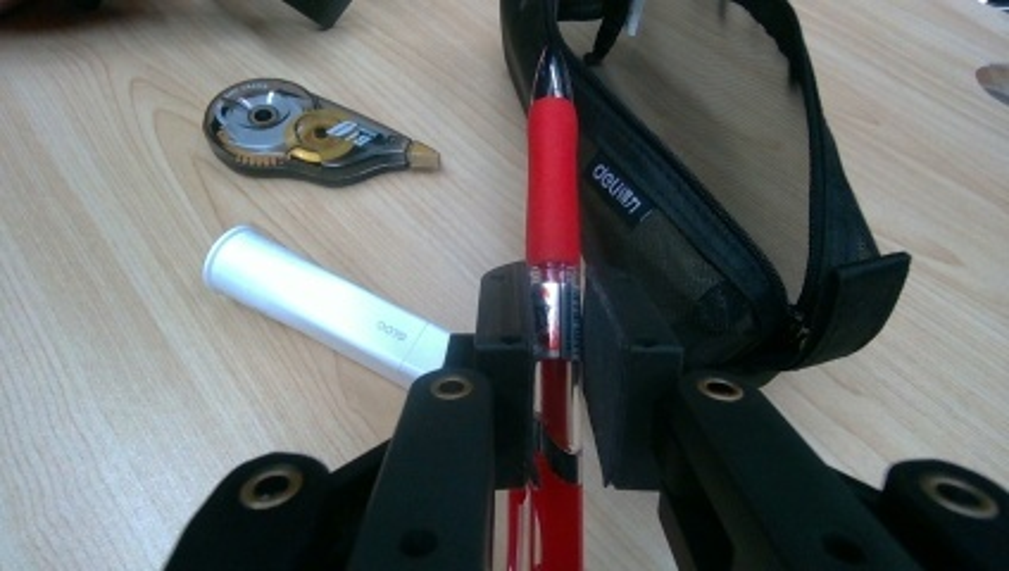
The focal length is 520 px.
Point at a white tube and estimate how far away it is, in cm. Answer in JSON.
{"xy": [258, 272], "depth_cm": 17.3}
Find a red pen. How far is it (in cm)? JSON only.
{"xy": [543, 505], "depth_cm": 9.4}
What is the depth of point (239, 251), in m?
0.173
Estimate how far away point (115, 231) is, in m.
0.203
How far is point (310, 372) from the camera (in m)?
0.178
